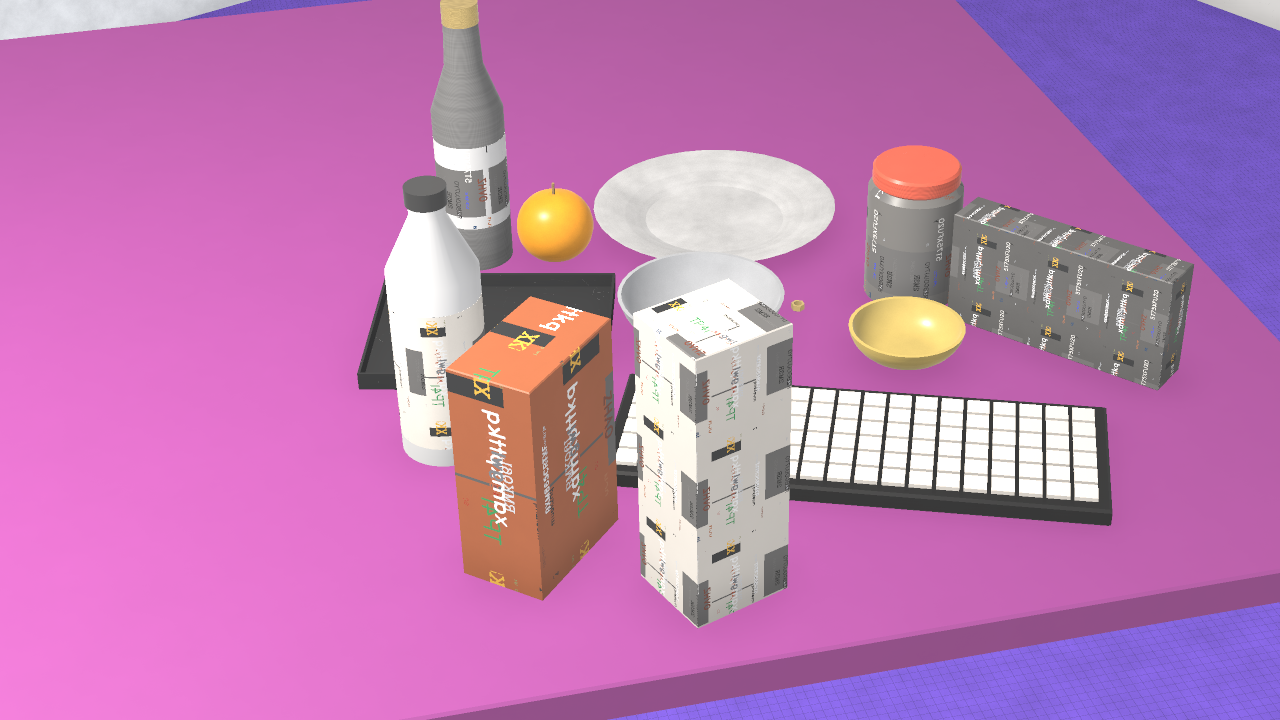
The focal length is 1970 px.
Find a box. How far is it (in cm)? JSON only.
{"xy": [534, 445], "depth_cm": 123.7}
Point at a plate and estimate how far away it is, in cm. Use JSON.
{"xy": [714, 205], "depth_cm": 175.3}
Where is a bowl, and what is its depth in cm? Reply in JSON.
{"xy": [906, 332], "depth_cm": 156.5}
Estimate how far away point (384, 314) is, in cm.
161.0
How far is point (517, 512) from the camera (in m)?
1.272
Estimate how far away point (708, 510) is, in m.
1.230
